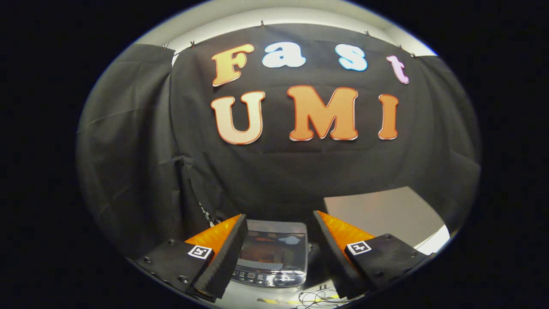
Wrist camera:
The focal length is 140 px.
Operator: In this picture, how far from the camera is the grey board at (381, 212)? A rough figure will do.
Robot: Approx. 31 centimeters
Operator: In this picture, how far from the camera is the spot at pixel (234, 108)? A rough figure will do.
Robot: Approx. 72 centimeters
Operator: In this picture, how far from the camera is the spot at pixel (347, 153)? A rough figure will do.
Robot: Approx. 73 centimeters
